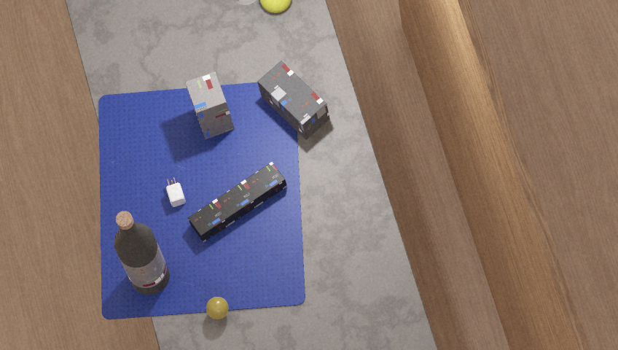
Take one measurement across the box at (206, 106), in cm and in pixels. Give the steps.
Real span ≈ 6.1 cm
Edges: (194, 110), (225, 100)
Apparent span = √((225 − 194)² + (110 − 100)²) = 33 px
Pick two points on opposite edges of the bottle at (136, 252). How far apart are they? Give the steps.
Real span ≈ 7.5 cm
Edges: (120, 260), (157, 244)
Apparent span = √((157 − 120)² + (260 − 244)²) = 40 px
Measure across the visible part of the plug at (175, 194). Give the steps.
Real span ≈ 4.8 cm
Edges: (171, 181), (179, 204)
Apparent span = √((179 − 171)² + (204 − 181)²) = 24 px
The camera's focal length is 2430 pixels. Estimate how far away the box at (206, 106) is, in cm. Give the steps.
Depth = focal length × real span / apparent span = 2430 × 6.1 / 33 = 449.2 cm
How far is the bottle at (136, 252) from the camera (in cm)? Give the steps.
Depth = focal length × real span / apparent span = 2430 × 7.5 / 40 = 455.6 cm
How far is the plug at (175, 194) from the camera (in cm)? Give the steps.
Depth = focal length × real span / apparent span = 2430 × 4.8 / 24 = 486.0 cm
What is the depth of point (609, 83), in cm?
557.6
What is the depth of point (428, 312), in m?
5.405
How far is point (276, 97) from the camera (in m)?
4.690
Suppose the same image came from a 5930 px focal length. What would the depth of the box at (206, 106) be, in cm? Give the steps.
Depth = focal length × real span / apparent span = 5930 × 6.1 / 33 = 1096.2 cm
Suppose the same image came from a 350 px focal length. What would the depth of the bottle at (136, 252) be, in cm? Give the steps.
Depth = focal length × real span / apparent span = 350 × 7.5 / 40 = 65.6 cm
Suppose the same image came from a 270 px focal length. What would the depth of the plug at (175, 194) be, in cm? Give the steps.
Depth = focal length × real span / apparent span = 270 × 4.8 / 24 = 54.0 cm
